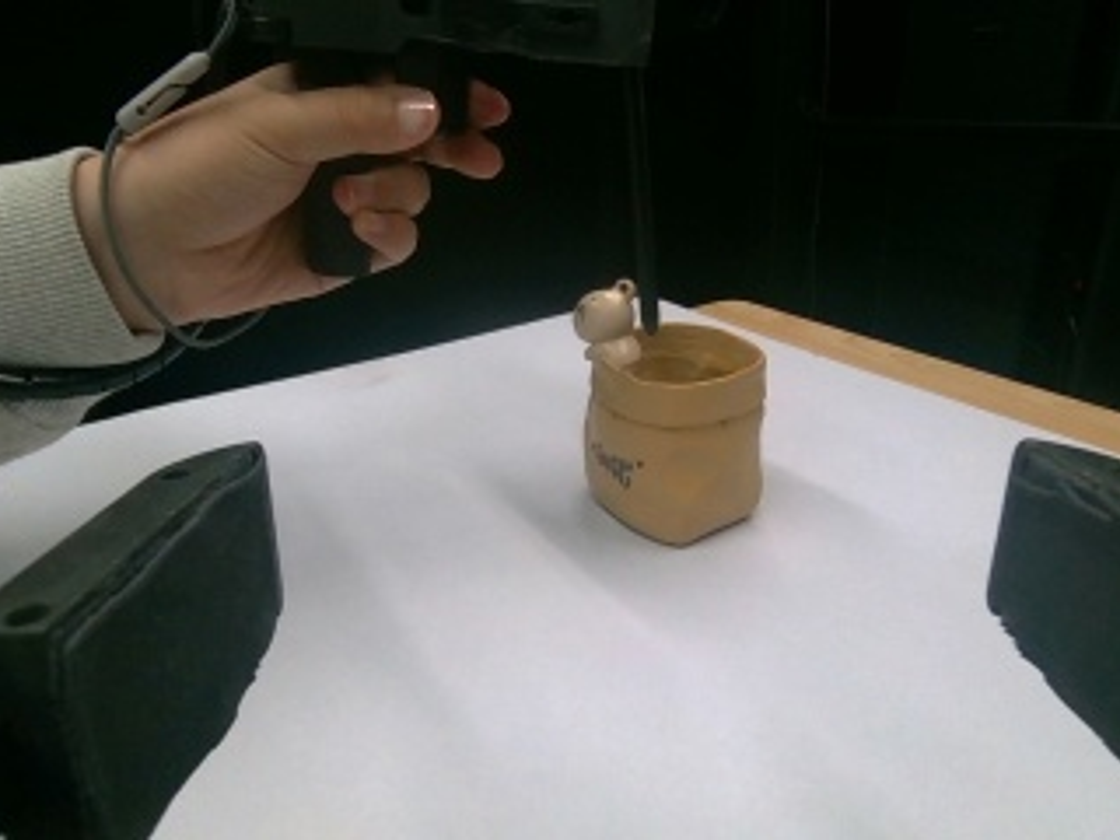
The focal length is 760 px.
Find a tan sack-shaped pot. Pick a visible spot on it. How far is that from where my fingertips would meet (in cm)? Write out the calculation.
Where the fingertips would meet: at (622, 463), depth: about 11.2 cm
Tan sack-shaped pot: at (673, 421), depth: about 30.5 cm
Forward = object depth - fingertip depth = 30.5 - 11.2 = 19.3 cm
Right of the fingertips: about 3.6 cm
Down from the fingertips: about -0.6 cm
Straight-line distance = sqrt(forward^2 + right^2 + down^2) = sqrt(19.3^2 + 3.6^2 + (-0.6)^2) = 19.6 cm
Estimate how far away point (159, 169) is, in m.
0.251
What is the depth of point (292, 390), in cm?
52.0
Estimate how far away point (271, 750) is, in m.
0.239
